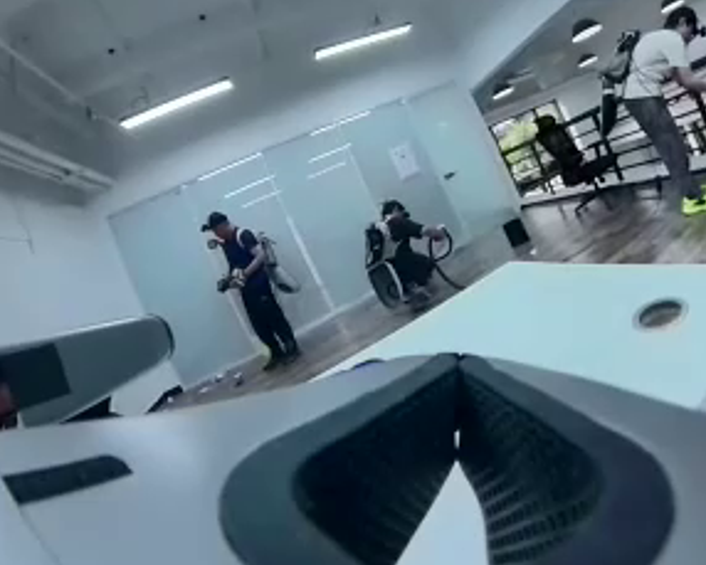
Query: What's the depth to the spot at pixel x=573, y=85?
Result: 4026 millimeters
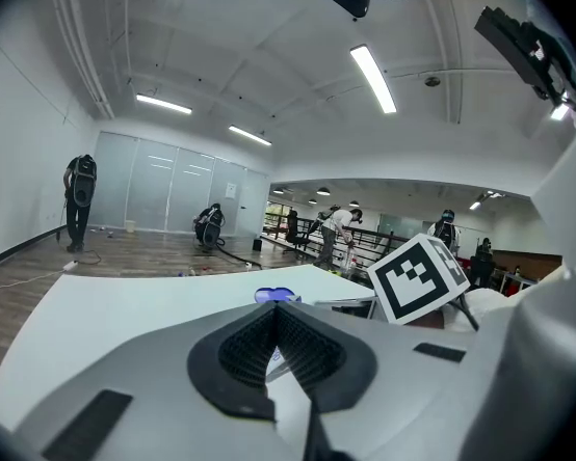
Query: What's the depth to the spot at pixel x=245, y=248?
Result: 3598 millimeters
